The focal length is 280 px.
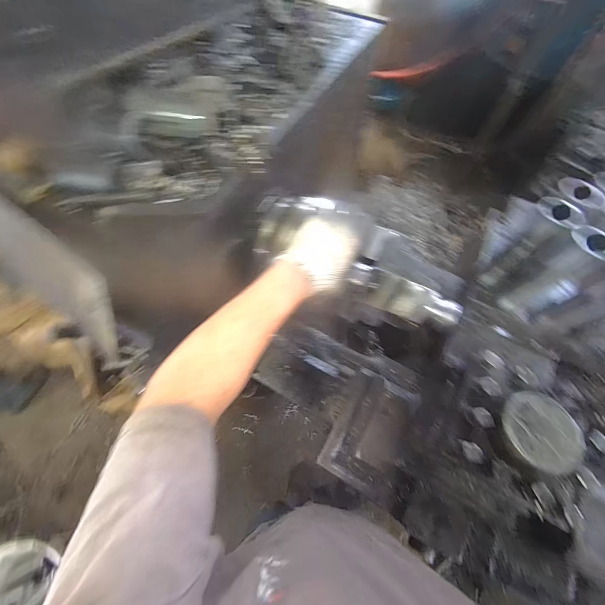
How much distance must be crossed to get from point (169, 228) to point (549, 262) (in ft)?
1.93

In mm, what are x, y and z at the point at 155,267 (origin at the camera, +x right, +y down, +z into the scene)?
(-210, -51, 405)

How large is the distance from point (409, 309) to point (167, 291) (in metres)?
0.38

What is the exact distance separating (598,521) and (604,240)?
391 millimetres

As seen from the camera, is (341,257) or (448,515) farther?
(448,515)

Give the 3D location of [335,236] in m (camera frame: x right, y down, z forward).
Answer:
(0.044, -0.088, 0.379)

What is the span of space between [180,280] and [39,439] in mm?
1533

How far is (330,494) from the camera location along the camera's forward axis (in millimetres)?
572

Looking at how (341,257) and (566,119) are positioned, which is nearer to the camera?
(341,257)

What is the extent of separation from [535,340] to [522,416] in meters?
0.30

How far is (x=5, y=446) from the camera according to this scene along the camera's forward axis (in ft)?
4.17

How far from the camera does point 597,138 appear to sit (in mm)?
1482

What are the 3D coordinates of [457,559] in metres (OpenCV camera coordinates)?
(0.242, 0.400, 0.443)

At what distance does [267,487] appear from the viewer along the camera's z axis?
121.3 centimetres

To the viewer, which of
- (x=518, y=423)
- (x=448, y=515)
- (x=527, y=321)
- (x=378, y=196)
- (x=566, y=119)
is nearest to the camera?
(x=518, y=423)

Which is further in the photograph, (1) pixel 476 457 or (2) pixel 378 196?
(2) pixel 378 196

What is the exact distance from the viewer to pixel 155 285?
1.351 ft

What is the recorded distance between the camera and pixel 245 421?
4.403ft

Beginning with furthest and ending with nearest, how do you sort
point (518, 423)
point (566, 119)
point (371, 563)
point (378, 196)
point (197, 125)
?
1. point (566, 119)
2. point (378, 196)
3. point (197, 125)
4. point (518, 423)
5. point (371, 563)

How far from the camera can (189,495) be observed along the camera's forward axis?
0.23 m

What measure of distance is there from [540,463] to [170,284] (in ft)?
1.68

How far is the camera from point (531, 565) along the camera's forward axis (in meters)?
0.44

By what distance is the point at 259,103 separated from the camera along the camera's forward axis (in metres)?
0.47
